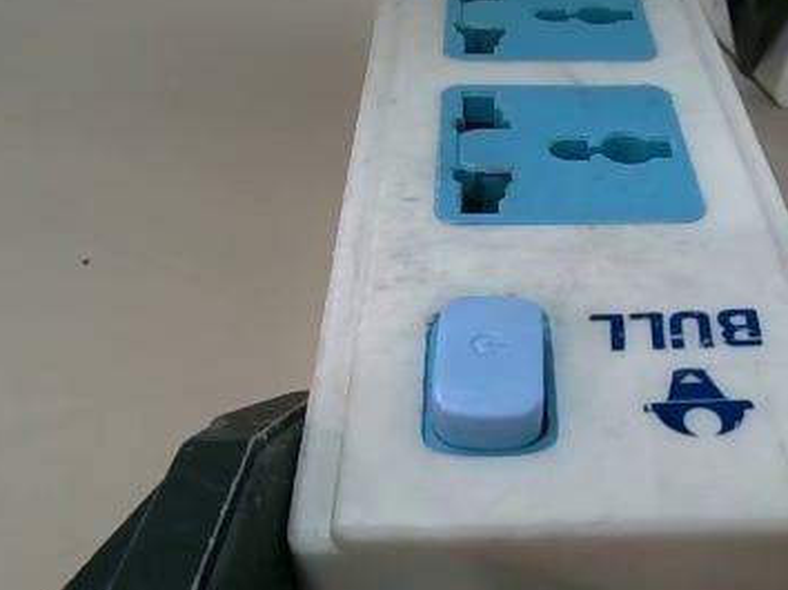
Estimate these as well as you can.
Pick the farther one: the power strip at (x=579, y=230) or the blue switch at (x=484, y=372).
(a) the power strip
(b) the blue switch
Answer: a
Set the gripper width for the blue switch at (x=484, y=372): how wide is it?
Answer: 1.0 cm
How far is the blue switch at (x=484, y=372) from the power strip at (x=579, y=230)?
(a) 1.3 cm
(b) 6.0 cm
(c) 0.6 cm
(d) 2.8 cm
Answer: d
